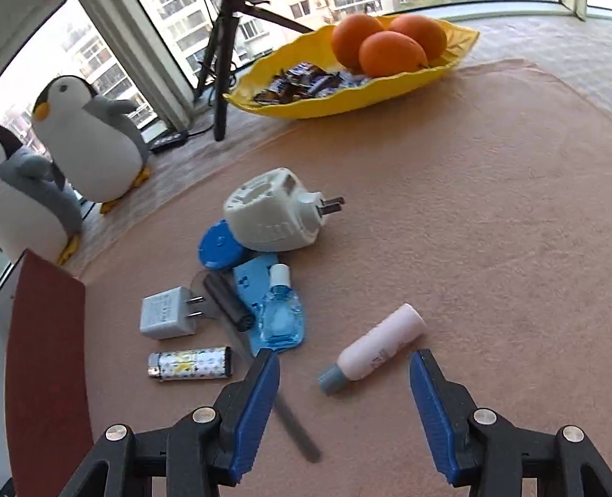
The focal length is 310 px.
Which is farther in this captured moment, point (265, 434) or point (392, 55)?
point (392, 55)

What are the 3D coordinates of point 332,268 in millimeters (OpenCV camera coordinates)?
(19, 14, 222)

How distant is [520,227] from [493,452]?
186 millimetres

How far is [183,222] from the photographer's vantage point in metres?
0.311

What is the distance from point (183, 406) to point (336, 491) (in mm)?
130

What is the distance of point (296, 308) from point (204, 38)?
426 millimetres

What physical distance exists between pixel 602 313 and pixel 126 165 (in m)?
0.525

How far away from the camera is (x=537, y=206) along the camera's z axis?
189 millimetres

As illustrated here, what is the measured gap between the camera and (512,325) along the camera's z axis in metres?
0.156

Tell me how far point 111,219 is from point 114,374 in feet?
0.759

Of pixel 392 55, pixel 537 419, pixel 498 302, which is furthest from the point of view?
pixel 392 55

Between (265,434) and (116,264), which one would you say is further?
(116,264)

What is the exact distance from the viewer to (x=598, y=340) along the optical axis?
126 mm

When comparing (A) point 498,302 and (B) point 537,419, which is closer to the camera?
(B) point 537,419

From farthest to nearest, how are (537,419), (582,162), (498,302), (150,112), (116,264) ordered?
(150,112) > (116,264) > (582,162) > (498,302) > (537,419)

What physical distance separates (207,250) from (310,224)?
100 millimetres

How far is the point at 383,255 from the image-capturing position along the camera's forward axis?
214 millimetres

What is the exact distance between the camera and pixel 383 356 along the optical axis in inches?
6.48

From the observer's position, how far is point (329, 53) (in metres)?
0.375

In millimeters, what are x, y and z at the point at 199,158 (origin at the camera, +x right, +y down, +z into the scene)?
(-136, -115, 369)

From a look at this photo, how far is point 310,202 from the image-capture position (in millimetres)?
211

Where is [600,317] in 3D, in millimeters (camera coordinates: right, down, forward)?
(191, 41, 131)

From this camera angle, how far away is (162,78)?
366 mm
